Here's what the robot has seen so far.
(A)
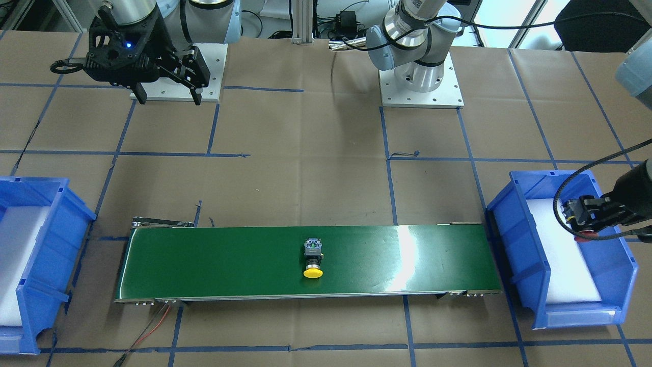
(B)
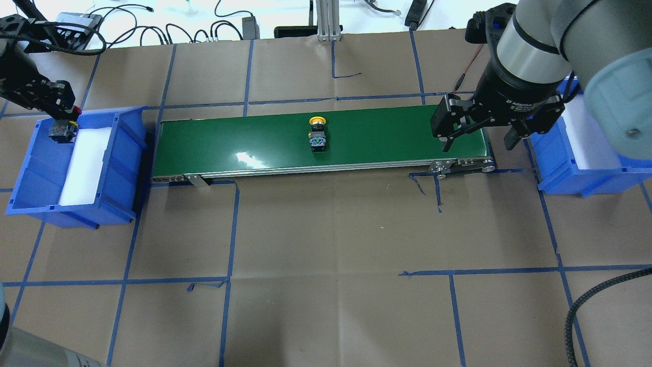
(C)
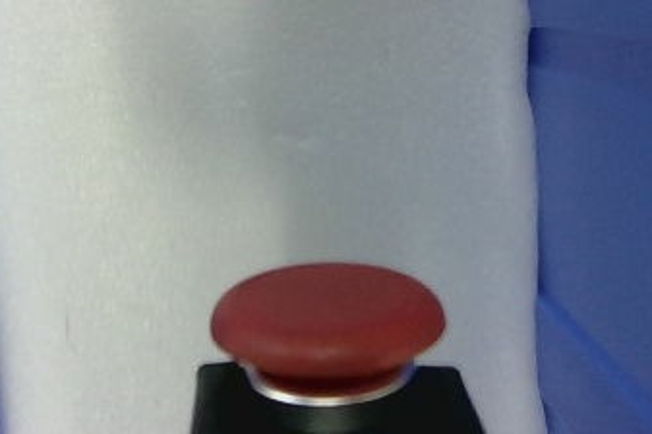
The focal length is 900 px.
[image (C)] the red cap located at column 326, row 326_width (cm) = 3.9
